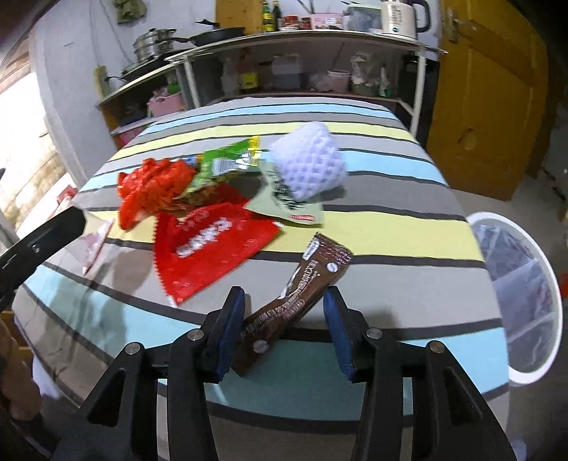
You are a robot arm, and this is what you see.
How far back from the lens is point (186, 235)? Reply in plain English. Answer: Point (186, 235) lies at roughly 15.3 cm from the camera.
What's the distance to point (451, 244) from the camera position? Reply in plain English. Answer: In this image, the depth of point (451, 244) is roughly 13.8 cm.
Compute the depth of point (299, 308) in camera coordinates. Reply in plain English. Answer: The distance from the camera to point (299, 308) is 11.5 cm.
What's the distance from my viewpoint to point (336, 375)? Reply in plain English. Answer: From the lens, point (336, 375) is about 9.4 cm away.
How far is point (304, 287) from where the picture was taken? Reply in plain English. Answer: The distance between the lens and point (304, 287) is 12.0 cm.
How much distance separates the camera from point (442, 344)? Reply in plain English. Answer: From the lens, point (442, 344) is about 6.2 cm away.
I'd like the distance from the camera to point (260, 313). Reply in plain English. Answer: Seen from the camera, point (260, 313) lies at a depth of 11.3 cm.
